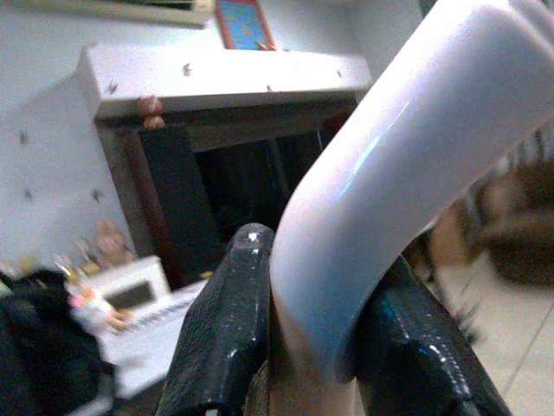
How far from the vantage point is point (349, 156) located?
6.1cm

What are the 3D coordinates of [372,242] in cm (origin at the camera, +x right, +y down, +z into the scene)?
(1.7, 0.6, 6.0)

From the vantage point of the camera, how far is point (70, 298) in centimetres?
69.6

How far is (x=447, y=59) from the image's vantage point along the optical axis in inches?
2.22

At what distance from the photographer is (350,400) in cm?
7.4

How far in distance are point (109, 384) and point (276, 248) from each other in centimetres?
74.6

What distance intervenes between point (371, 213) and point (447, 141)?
17 millimetres

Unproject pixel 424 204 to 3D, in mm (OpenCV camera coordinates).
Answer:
(26, 0, 61)

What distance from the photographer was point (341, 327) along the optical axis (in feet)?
0.207

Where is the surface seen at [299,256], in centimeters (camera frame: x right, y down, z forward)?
(0.4, 0.9, 6.3)

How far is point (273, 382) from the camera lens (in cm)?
7.1

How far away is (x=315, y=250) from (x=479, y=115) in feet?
0.114

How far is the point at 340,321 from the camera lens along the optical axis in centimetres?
6.3

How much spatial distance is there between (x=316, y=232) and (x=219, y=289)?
20mm

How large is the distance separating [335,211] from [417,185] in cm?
1.4

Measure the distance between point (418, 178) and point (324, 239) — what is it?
0.019 metres

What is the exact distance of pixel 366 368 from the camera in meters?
0.063

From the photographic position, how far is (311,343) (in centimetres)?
6.5
